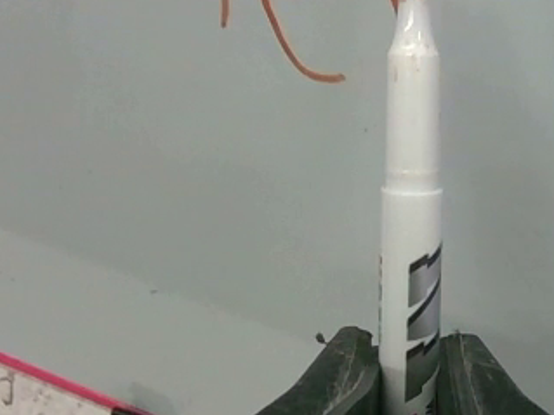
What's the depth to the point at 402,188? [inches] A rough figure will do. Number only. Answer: 4
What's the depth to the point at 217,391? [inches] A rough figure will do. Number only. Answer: 11
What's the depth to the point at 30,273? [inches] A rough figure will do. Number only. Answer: 11
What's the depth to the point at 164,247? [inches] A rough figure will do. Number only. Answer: 9
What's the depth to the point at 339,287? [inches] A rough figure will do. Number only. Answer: 8
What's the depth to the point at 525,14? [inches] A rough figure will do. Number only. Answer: 5
